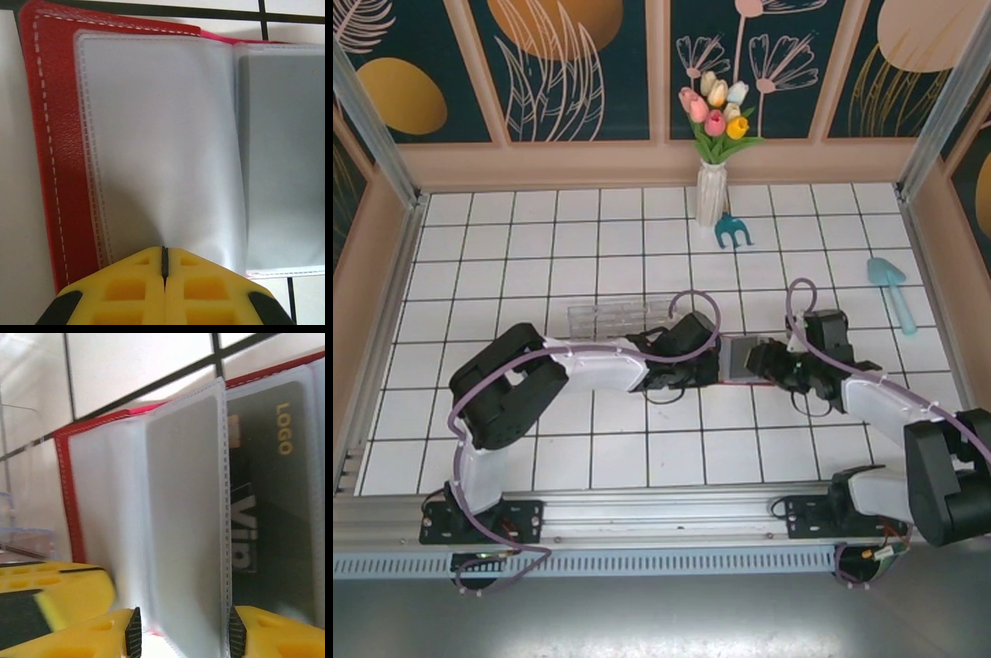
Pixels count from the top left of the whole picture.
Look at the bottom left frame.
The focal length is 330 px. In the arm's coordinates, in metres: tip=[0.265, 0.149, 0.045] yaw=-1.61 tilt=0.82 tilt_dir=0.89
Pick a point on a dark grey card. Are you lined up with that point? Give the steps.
Dark grey card: at (270, 517)
Spot straight below the gripper: (218, 609)
Error right in the image ~ 0.013 m
Error up in the image ~ 0.030 m
Image right, in the arm's axes = (cos(yaw), sin(yaw)) = (cos(-1.61), sin(-1.61)) = (-0.039, -0.999)
Image up, in the arm's axes = (-sin(yaw), cos(yaw)) = (0.999, -0.039)
Move = error right * image right + error up * image up = 0.013 * (-0.039, -0.999) + 0.030 * (0.999, -0.039) = (0.029, -0.014) m
Goal = tip + move = (0.265, 0.149) + (0.029, -0.014) = (0.294, 0.135) m
Length of the move = sqrt(0.029**2 + (-0.014)**2) = 0.032 m
Lined up (within 0.02 m)? 0.032 >= 0.02, so no
